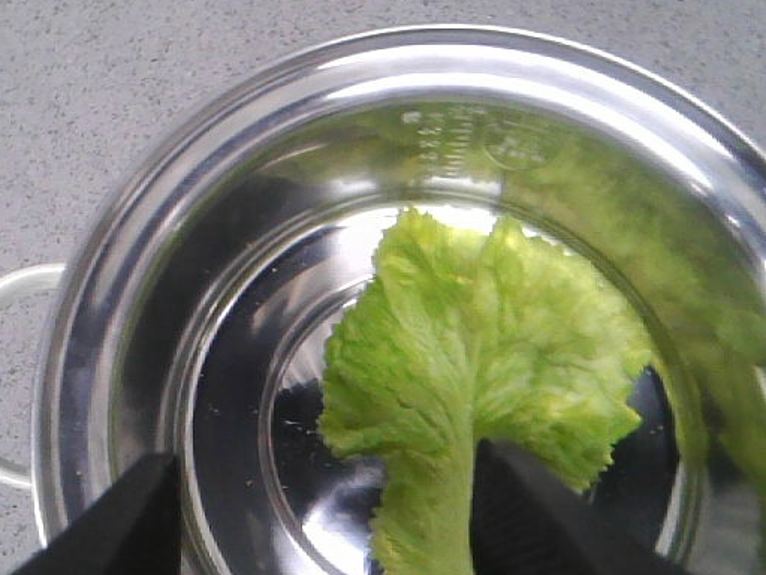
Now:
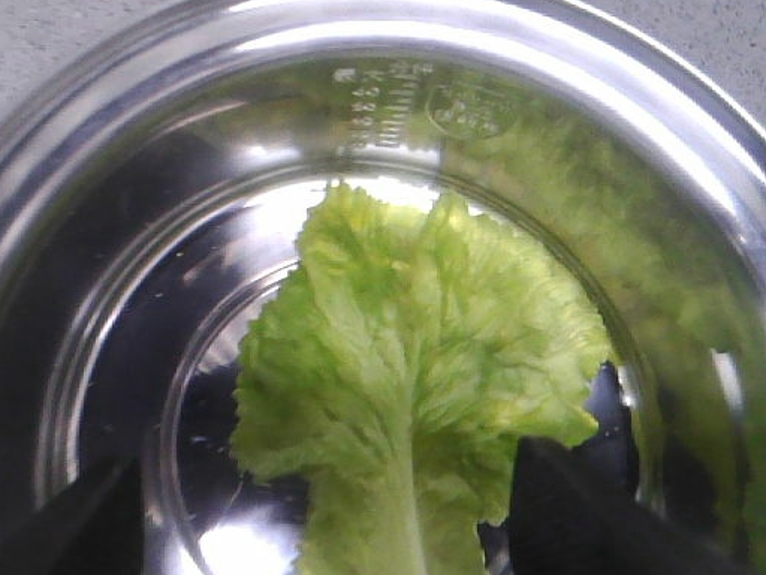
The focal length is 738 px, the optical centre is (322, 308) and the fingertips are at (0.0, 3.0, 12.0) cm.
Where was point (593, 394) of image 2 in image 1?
[638, 394]
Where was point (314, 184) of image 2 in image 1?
[388, 211]
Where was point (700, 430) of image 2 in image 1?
[740, 433]
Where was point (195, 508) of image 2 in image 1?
[287, 479]
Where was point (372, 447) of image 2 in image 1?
[438, 430]
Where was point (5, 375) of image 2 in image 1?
[143, 355]
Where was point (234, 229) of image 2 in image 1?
[319, 249]
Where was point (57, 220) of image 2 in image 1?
[182, 236]
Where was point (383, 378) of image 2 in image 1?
[448, 372]
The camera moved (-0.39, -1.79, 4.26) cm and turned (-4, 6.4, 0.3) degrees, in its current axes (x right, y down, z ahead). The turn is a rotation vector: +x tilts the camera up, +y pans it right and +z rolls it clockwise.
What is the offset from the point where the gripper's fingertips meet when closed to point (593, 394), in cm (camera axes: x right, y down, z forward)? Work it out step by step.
Match in image 1: (638, 394)
Lens distortion: small
With the camera's turn undone = (638, 394) rotated by (4, -6.4, -0.3) degrees = (543, 338)
Shift in y = 338 − 394 = -56 px
Pixels from centre = 338 − 308 = 30 px
Depth = (focal length × move down − pixels from centre × move ahead) / shift = (738 × (-1.79) − 30 × 4.26) / (-56) = (-1321.02 − 127.8) / (-56) = -1448.82 / (-56) = 25.9 cm
Right of the camera = (x − centre x) × depth / focal length = (593 − 322) × 25.9 / 738 = 9.5 cm
Down from the camera = (y − centre y) × depth / focal length = (394 − 308) × 25.9 / 738 = 3.0 cm
Offset = (right, down, depth) − fingertips = (9.5, 3.0, 25.9) − (0.0, 3.0, 12.0) = (9.5, 0.0, 13.9) cm
If I closed now, would that point be between the fingertips? no
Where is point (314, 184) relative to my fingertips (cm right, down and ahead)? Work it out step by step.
Match in image 1: (388, 211)
Lens distortion: small
With the camera's turn undone = (388, 211) rotated by (4, -6.4, -0.3) degrees = (305, 158)
Shift in y = 158 − 184 = -26 px
Pixels from centre = 158 − 308 = -150 px
Depth = (focal length × move down − pixels from centre × move ahead) / shift = (738 × (-1.79) − (-150) × 4.26) / (-26) = (-1321.02 − (-639)) / (-26) = -682.02 / (-26) = 26.2 cm
Right of the camera = (x − centre x) × depth / focal length = (314 − 322) × 26.2 / 738 = -0.3 cm
Down from the camera = (y − centre y) × depth / focal length = (184 − 308) × 26.2 / 738 = -4.4 cm
Offset = (right, down, depth) − fingertips = (-0.3, -4.4, 26.2) − (0.0, 3.0, 12.0) = (-0.3, -7.4, 14.2) cm
If I closed now, would that point be between the fingertips? no
